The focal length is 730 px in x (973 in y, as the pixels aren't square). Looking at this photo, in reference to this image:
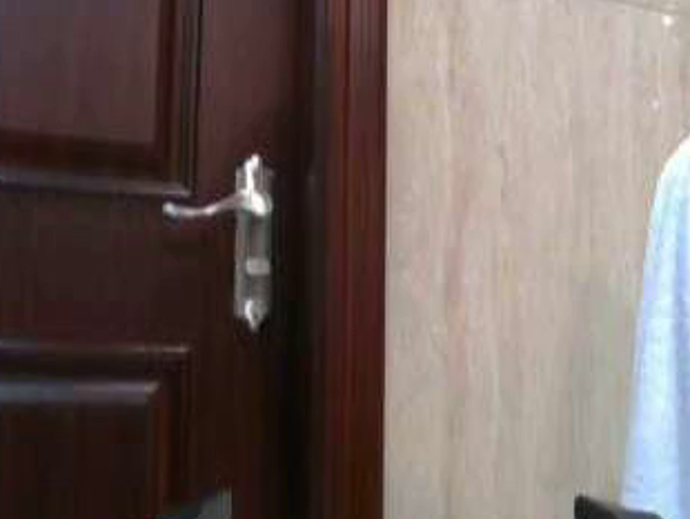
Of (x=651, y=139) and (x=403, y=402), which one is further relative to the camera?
(x=651, y=139)

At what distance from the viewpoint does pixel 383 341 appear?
2.361ft

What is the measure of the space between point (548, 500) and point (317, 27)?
1.476 ft

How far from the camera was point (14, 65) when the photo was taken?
758 millimetres

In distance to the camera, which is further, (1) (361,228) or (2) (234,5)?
(2) (234,5)

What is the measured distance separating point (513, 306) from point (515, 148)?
133 millimetres

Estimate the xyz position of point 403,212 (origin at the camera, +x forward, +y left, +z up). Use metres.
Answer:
(0.767, -0.065, 0.036)

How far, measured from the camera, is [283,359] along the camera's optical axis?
0.798m

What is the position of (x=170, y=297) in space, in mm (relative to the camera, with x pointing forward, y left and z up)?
(779, 180, -31)

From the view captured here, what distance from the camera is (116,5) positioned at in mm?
792

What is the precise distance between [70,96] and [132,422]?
0.259 m

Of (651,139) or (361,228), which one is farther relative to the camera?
(651,139)

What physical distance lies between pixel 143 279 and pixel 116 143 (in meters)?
0.110

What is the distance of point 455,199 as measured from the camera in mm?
783

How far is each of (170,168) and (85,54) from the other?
0.402 feet

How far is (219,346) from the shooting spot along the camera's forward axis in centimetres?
78.6

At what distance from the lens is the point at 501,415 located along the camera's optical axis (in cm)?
77.0

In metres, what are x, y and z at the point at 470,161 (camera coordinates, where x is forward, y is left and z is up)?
(0.793, -0.140, 0.079)

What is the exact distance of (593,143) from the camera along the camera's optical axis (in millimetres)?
834

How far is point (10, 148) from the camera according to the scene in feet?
2.458

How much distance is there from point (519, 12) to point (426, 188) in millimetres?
197
